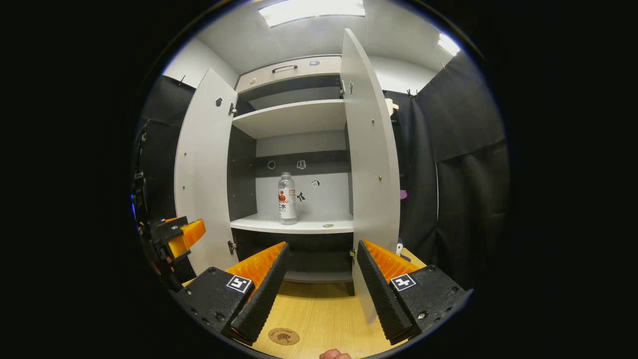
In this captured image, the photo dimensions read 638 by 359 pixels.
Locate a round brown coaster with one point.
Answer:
(283,336)

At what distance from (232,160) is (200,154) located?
7.51 inches

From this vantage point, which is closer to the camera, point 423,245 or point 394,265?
point 394,265

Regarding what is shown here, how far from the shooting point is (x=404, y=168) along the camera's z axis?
2.963ft

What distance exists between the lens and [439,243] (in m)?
0.802

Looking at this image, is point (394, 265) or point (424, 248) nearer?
point (394, 265)

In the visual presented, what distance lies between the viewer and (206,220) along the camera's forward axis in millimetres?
388

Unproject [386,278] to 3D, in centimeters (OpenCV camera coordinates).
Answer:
(4.6, 6.8, 7.8)

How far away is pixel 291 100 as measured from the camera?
59.3cm

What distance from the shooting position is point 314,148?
2.305ft

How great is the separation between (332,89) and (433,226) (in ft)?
4.018

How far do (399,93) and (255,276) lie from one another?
4.820 feet

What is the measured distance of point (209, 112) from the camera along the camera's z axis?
0.335 meters

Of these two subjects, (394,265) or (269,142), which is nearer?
(394,265)

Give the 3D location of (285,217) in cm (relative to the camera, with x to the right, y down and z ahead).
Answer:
(-11.2, 9.5, 48.4)

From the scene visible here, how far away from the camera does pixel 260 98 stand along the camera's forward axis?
0.541 meters

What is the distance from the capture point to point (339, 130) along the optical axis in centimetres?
66.4

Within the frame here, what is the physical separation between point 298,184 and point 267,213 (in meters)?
0.241
